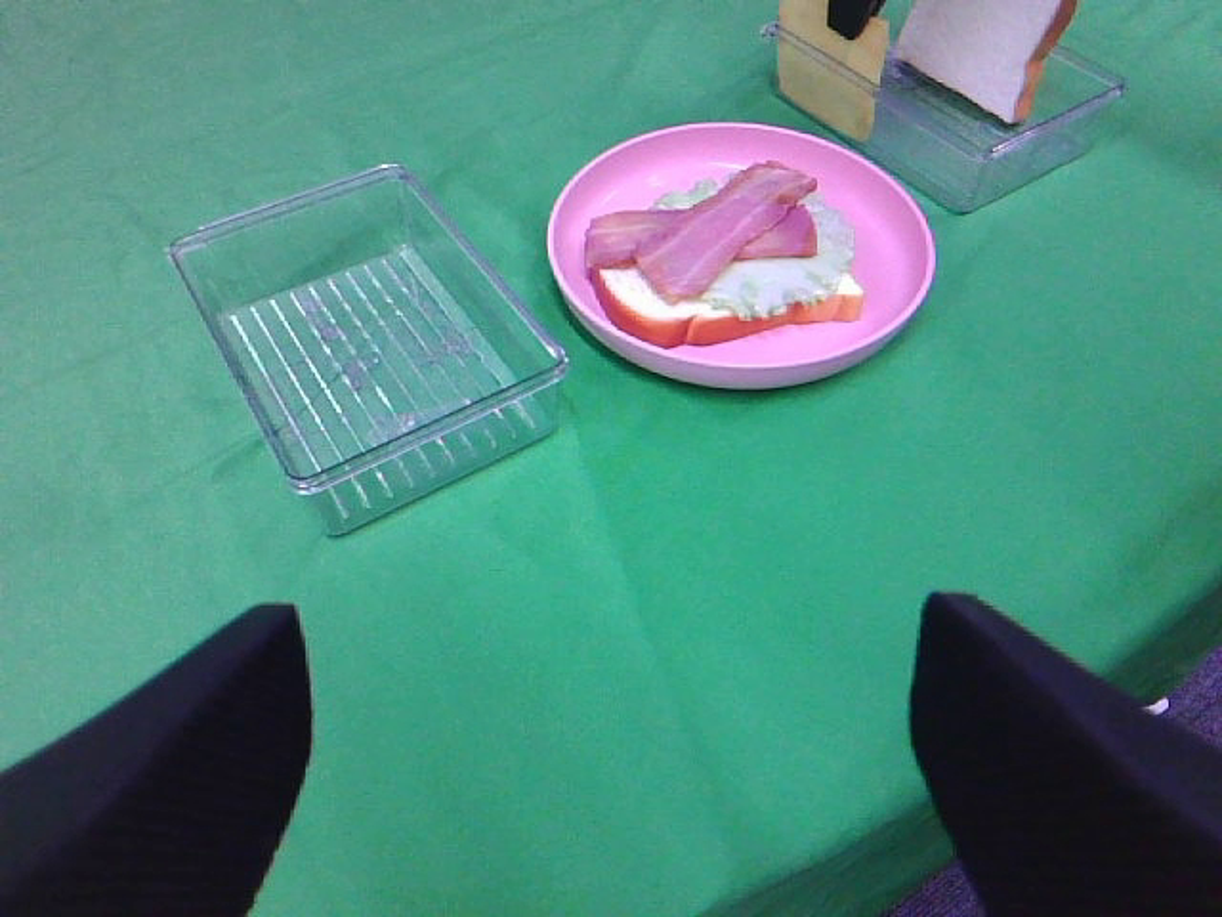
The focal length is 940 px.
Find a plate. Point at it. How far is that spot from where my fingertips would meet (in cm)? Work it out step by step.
Where the fingertips would meet: pixel (606, 664), depth: about 12.1 cm
Plate: pixel (655, 163), depth: about 58.0 cm
Ahead = object depth - fingertip depth = 58.0 - 12.1 = 45.9 cm
Right of the fingertips: about 3.0 cm
Down from the fingertips: about -18.8 cm
Distance = sqrt(ahead^2 + right^2 + down^2) = sqrt(45.9^2 + 3.0^2 + (-18.8)^2) = 49.7 cm
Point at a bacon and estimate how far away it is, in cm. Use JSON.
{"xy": [680, 258], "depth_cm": 50.5}
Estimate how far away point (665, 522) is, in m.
0.43
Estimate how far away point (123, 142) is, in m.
0.63
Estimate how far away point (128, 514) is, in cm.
43.6
